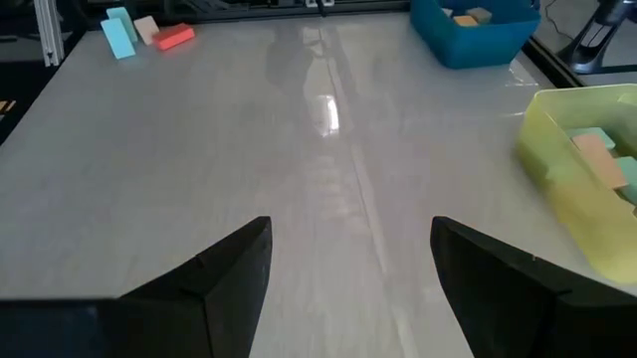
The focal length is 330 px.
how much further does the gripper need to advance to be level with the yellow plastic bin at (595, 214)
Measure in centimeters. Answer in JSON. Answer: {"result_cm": 14.6}
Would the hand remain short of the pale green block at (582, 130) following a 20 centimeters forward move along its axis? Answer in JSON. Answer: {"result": true}
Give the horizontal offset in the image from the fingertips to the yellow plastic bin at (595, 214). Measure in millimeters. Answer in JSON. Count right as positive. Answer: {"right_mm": 224}
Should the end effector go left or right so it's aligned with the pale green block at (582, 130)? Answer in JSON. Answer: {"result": "right"}
